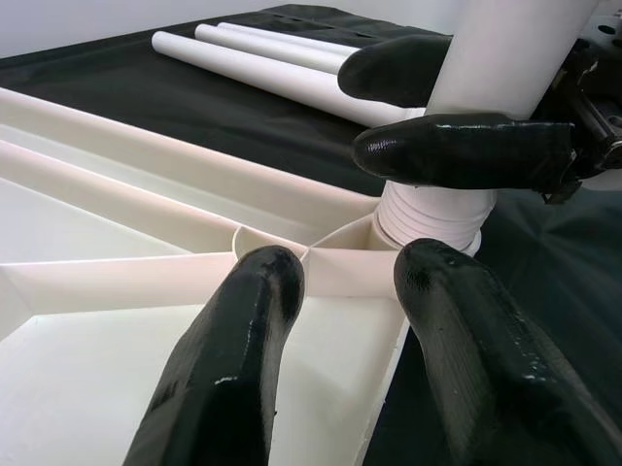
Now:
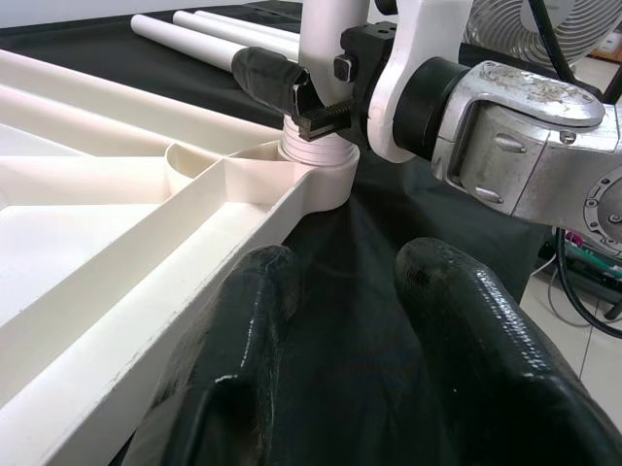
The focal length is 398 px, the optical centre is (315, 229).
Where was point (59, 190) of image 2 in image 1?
[95, 294]
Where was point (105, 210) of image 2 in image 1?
[154, 316]
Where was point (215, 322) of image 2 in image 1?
on the gripper
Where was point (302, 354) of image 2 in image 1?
out of view
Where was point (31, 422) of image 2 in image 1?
out of view
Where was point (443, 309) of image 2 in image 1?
on the gripper
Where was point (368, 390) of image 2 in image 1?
out of view
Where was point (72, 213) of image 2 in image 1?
[113, 323]
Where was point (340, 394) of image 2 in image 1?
out of view
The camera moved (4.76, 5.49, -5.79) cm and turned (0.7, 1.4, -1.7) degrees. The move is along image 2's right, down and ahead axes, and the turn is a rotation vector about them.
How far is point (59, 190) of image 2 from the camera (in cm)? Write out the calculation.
Match in image 1: (95, 294)
Lens distortion: small
Without the rotation = (95, 294) rotated by (-0.7, -1.4, 1.7) degrees = (80, 293)
Parallax in y = 293 - 190 = 103 px
Pixels from centre = 293 - 229 = 64 px
Depth = (focal length * move down - pixels from centre * move ahead) / parallax = (398 * 5.49 - 64 * (-5.79)) / 103 = (2185.02 - (-370.56)) / 103 = 2555.58 / 103 = 24.8 cm
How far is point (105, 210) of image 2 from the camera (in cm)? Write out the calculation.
Match in image 1: (154, 316)
Lens distortion: small
Without the rotation = (154, 316) rotated by (-0.7, -1.4, 1.7) degrees = (139, 317)
Parallax in y = 317 - 210 = 107 px
Pixels from centre = 317 - 229 = 88 px
Depth = (focal length * move down - pixels from centre * move ahead) / parallax = (398 * 5.49 - 88 * (-5.79)) / 107 = (2185.02 - (-509.52)) / 107 = 2694.54 / 107 = 25.2 cm
